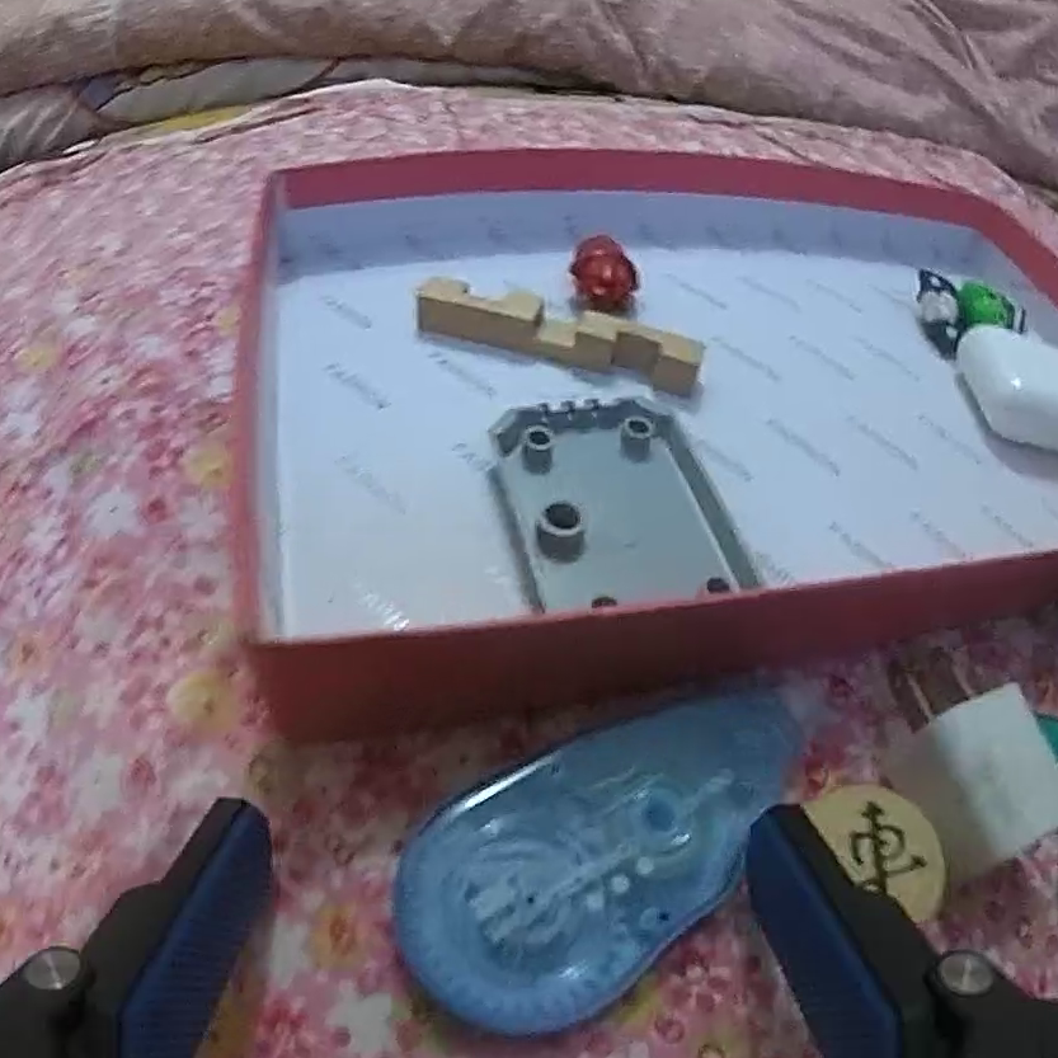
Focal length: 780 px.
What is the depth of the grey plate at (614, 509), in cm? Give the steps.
Actual span: about 4.7 cm
Edges: (500, 516), (712, 490)
Apparent span = sqrt((712 - 500)^2 + (516 - 490)^2) = 214 px
Depth = focal length * actual span / apparent span = 780 * 4.7 / 214 = 17.1 cm
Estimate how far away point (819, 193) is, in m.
0.240
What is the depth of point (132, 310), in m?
0.202
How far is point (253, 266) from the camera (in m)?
0.170
